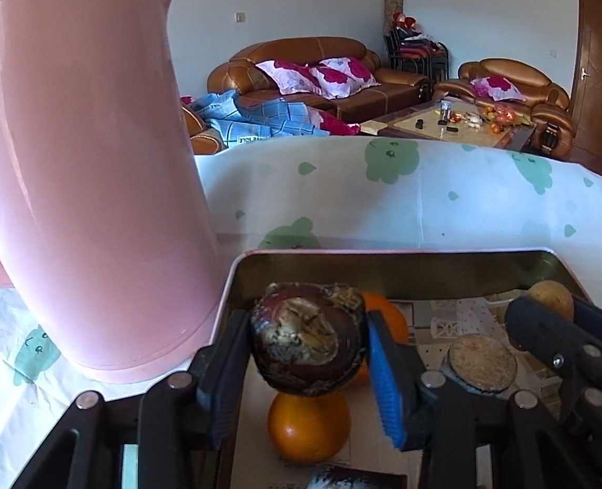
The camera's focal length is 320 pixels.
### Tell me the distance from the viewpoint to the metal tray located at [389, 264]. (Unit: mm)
172 mm.

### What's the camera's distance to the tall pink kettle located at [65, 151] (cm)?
9.5 cm.

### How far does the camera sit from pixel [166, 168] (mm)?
140 mm.

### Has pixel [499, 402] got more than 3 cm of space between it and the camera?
Yes.

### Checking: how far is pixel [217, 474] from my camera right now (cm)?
11.4 cm.

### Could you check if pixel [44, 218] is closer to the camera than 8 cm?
No.

